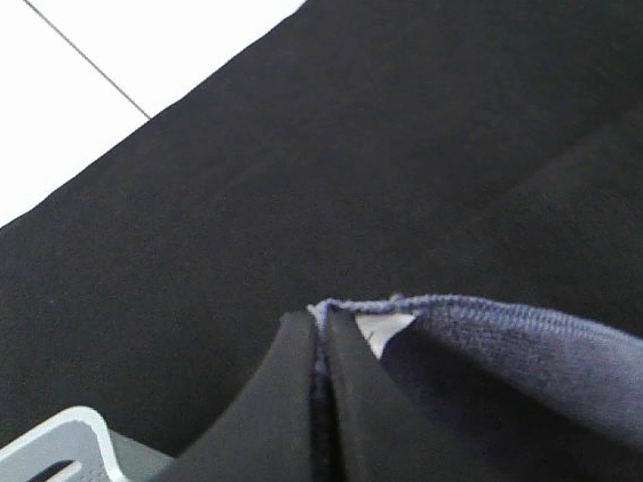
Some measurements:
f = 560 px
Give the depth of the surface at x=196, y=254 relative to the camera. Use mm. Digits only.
755
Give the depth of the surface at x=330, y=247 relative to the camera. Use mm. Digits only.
654
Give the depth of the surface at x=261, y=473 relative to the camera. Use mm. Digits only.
66
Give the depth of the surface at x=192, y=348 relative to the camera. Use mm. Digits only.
675
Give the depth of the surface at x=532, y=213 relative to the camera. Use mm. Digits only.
555
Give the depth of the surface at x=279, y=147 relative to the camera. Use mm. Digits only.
784
